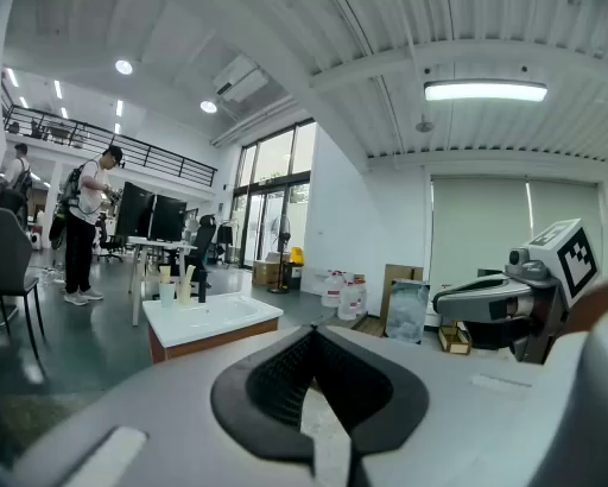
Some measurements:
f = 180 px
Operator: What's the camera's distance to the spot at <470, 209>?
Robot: 214 centimeters.
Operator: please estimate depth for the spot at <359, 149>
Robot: 259 centimeters.
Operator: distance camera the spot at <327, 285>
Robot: 259 centimeters.
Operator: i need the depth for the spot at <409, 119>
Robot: 179 centimeters.
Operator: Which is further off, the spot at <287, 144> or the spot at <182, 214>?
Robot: The spot at <287, 144>.
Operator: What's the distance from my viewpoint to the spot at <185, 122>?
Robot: 502 centimeters.
